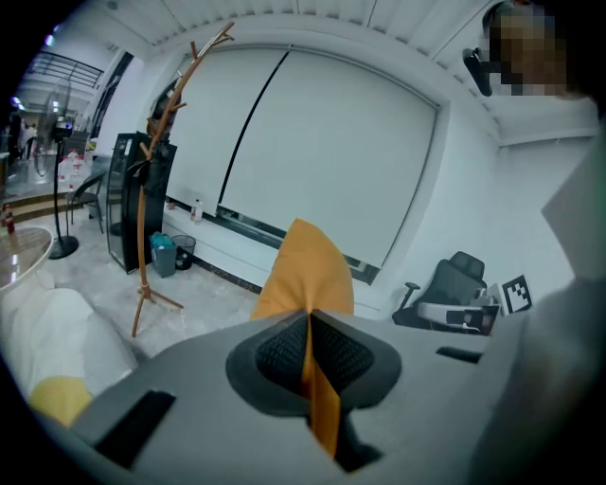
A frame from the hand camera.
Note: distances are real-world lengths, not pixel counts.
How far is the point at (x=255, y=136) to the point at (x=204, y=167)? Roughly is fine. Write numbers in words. six hundred three millimetres
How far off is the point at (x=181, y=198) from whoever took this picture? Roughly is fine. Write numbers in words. one thousand two hundred fifty millimetres
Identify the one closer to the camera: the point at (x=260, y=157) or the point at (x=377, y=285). the point at (x=260, y=157)
